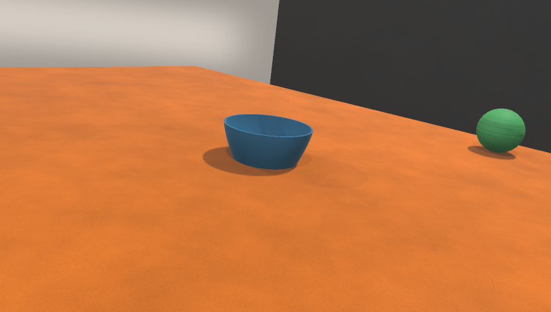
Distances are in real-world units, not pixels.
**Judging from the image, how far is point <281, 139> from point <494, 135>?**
~236 mm

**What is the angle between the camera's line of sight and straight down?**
~73°

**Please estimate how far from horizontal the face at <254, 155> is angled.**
~70°

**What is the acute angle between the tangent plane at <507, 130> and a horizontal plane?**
~78°

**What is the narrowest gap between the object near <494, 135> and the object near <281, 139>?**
~194 mm

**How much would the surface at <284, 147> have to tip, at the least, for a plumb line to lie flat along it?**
~15°

